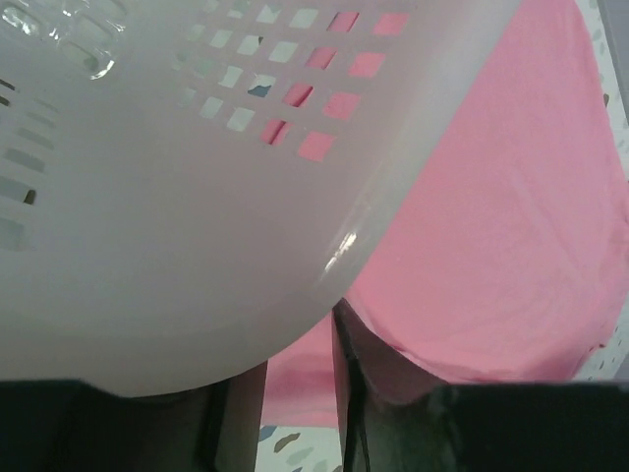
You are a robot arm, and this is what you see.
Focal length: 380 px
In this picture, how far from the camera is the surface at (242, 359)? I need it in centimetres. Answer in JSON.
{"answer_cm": 7.0}
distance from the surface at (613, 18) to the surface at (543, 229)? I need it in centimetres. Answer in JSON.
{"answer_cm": 17.3}
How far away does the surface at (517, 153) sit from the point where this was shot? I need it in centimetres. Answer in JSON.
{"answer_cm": 28.3}
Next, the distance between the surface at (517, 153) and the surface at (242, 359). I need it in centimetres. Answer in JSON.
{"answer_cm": 28.1}
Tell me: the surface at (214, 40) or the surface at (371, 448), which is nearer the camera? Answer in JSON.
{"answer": "surface at (371, 448)"}
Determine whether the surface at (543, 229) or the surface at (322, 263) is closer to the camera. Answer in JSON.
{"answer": "surface at (322, 263)"}
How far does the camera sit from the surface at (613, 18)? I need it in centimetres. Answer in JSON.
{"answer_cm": 29.6}
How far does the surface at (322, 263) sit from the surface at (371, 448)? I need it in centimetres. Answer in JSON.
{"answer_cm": 3.2}
